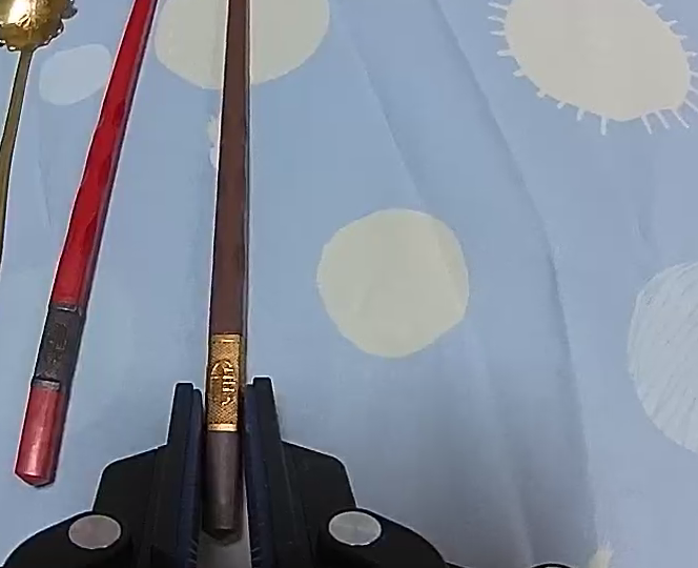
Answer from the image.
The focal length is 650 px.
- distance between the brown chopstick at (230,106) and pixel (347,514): 0.116 m
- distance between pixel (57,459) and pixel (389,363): 0.072 m
